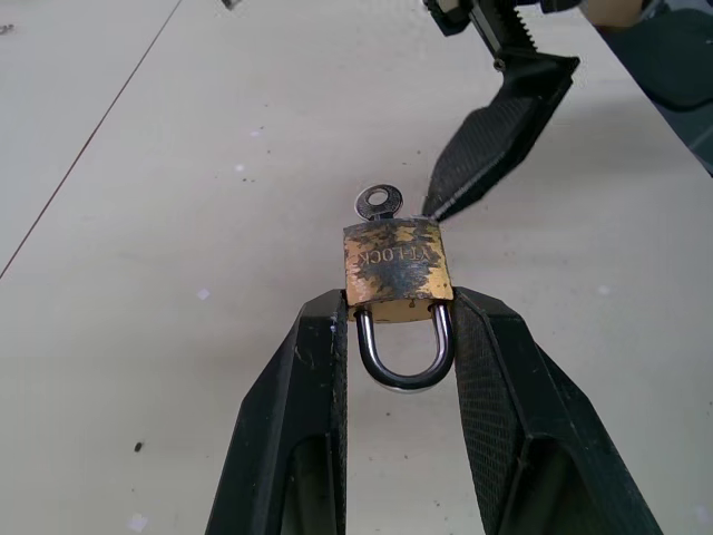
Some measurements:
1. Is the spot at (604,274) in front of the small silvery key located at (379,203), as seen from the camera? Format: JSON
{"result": false}
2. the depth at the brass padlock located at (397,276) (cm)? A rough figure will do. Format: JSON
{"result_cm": 10}
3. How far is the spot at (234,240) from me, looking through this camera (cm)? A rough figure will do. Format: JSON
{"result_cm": 22}
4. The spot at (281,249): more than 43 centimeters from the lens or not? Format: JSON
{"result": false}
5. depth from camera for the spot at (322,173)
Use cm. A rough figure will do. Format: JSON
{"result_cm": 26}
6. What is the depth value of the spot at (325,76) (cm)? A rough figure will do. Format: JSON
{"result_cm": 33}
